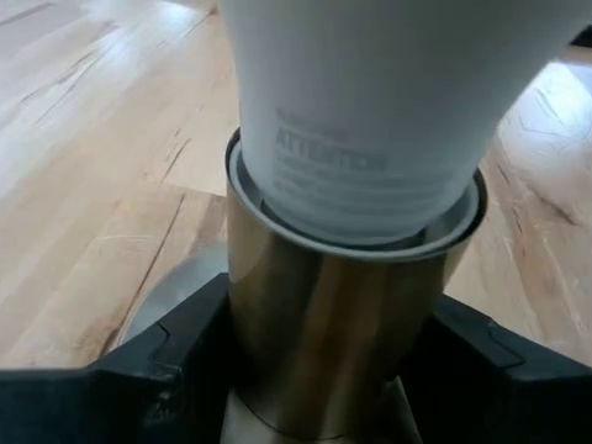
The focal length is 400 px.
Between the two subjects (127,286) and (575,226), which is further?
(575,226)

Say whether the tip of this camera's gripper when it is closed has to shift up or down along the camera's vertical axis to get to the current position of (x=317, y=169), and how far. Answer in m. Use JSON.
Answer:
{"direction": "up", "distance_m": 0.027}

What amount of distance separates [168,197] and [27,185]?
60 millimetres

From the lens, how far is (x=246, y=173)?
0.063 metres

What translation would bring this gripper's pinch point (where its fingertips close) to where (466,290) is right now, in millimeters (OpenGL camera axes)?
(58, -5, -42)

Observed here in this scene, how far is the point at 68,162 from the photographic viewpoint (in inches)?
7.07

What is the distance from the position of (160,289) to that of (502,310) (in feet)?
0.396

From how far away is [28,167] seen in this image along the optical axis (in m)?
0.174

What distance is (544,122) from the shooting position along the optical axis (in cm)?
26.4

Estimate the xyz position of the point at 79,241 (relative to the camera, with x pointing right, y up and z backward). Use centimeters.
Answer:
(-8.2, -0.7, -14.6)

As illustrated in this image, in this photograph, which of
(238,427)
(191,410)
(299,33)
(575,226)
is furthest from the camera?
(575,226)

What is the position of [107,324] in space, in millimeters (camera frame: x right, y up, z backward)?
(-60, -33, -123)

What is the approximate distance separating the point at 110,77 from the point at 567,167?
0.273 m

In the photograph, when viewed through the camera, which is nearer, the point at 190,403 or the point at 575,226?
the point at 190,403

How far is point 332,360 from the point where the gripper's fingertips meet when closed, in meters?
0.037

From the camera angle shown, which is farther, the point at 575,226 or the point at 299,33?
the point at 575,226

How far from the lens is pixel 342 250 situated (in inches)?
2.22

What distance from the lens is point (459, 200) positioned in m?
0.065

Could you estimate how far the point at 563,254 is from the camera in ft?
0.567

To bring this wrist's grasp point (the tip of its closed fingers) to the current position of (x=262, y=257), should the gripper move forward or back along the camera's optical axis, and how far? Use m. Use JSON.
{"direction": "back", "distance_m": 0.047}

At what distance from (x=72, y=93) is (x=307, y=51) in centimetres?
23.2

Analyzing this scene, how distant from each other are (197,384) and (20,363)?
0.081 m

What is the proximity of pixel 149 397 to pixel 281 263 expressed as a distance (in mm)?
26

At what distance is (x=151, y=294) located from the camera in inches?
5.09

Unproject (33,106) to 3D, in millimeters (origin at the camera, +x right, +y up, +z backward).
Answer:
(-143, 63, -211)

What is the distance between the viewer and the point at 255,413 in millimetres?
98

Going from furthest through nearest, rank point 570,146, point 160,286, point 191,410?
1. point 570,146
2. point 160,286
3. point 191,410
